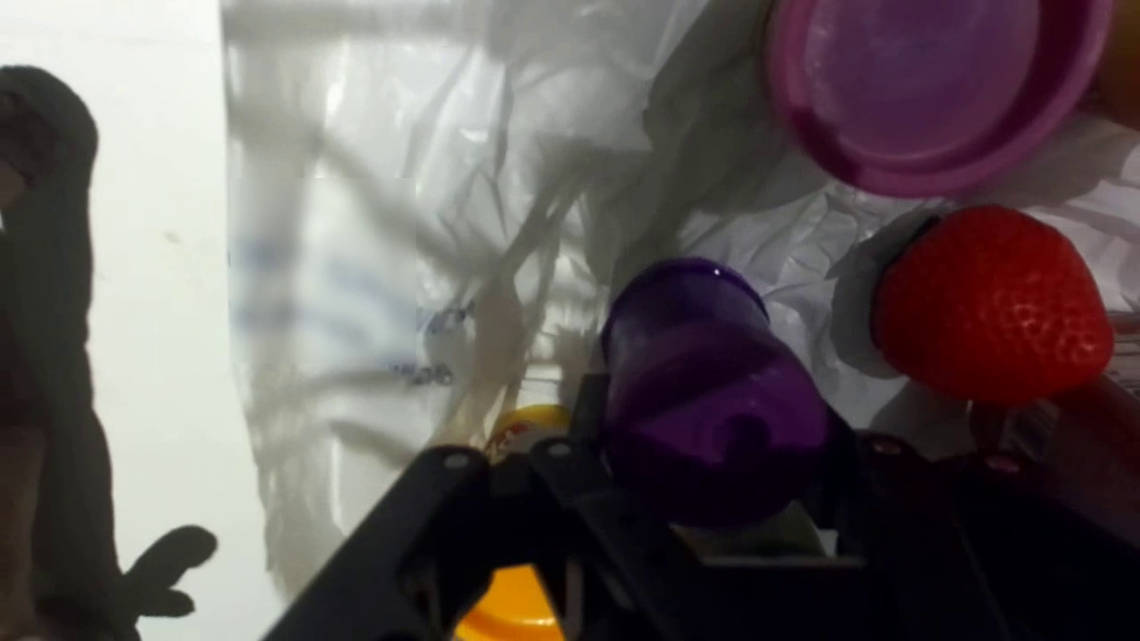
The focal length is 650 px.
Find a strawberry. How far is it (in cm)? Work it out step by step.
Pixel: (993, 306)
Endpoints: (948, 213), (1018, 404)
Size in the image = sqrt((1018 - 948)**2 + (404 - 213)**2) = 203 px
True size ~ 4.5 cm
Distance from the camera = focal length * true size / size in the image = 650 * 4.5 / 203 = 14.4 cm
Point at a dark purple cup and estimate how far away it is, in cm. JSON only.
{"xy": [712, 384], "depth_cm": 12.8}
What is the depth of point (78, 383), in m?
0.211
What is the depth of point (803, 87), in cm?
10.6
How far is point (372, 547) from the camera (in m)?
0.096
